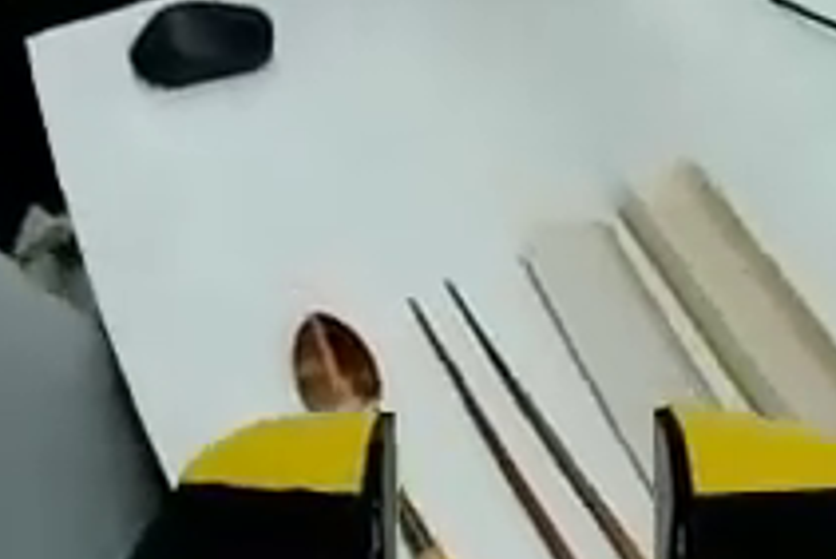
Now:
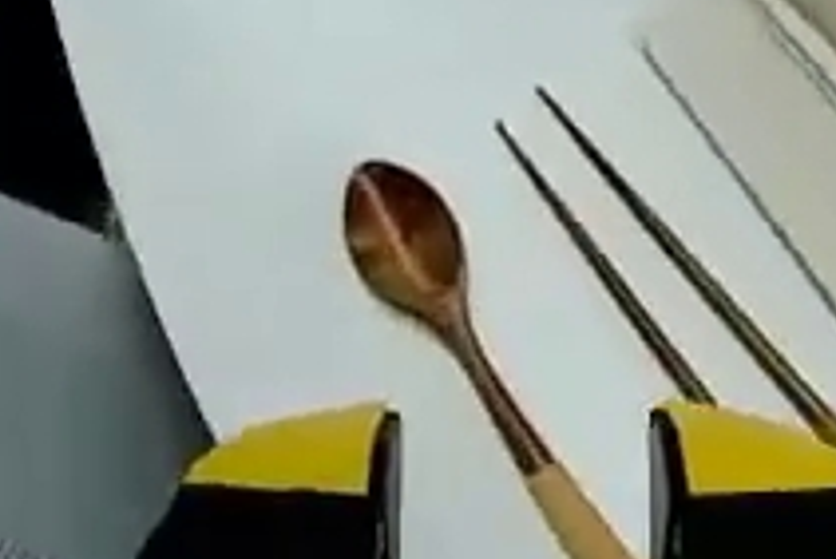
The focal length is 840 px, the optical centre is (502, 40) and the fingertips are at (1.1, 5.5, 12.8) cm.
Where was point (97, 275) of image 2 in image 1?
[78, 348]
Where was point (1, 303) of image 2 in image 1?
[18, 362]
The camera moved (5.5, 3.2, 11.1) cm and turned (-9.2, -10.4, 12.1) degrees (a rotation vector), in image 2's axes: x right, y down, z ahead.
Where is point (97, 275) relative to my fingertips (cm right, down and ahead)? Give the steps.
Match in image 1: (78, 348)
Lens distortion: large, but it has little effect on this depth
Corrected for the turn = (78, 348) rotated by (9.2, 10.4, -12.1) degrees = (320, 246)
Disparity in x = 320 − 97 = 223 px
Pixels from centre = 320 − 502 = -182 px
Depth = (focal length × move right − pixels from centre × move ahead) ÷ disparity = (840 × 5.5 − (-182) × 11.1) ÷ 223 = (4620 − (-2020.2)) ÷ 223 = 6640.2 ÷ 223 = 29.8 cm
Right of the camera ≈ -16.2 cm
Down from the camera ≈ 9.4 cm
From the fingertips = (right, down, depth) − fingertips = (-16.2, 9.4, 29.8) − (1.1, 5.5, 12.8) = (-17.3, 3.9, 17.0) cm
Between the fingers? no
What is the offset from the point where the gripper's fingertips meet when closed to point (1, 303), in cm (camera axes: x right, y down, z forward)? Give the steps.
Match in image 1: (18, 362)
Lens distortion: large, but it has little effect on this depth
Corrected for the turn = (18, 362) rotated by (9.2, 10.4, -12.1) degrees = (275, 265)
Disparity in x = 275 − 1 = 274 px
Pixels from centre = 275 − 502 = -227 px
Depth = (focal length × move right − pixels from centre × move ahead) ÷ disparity = (840 × 5.5 − (-227) × 11.1) ÷ 274 = (4620 − (-2519.7)) ÷ 274 = 7139.7 ÷ 274 = 26.1 cm
Right of the camera ≈ -18.6 cm
Down from the camera ≈ 9.8 cm
From the fingertips = (right, down, depth) − fingertips = (-18.6, 9.8, 26.1) − (1.1, 5.5, 12.8) = (-19.7, 4.3, 13.3) cm
Between the fingers? no
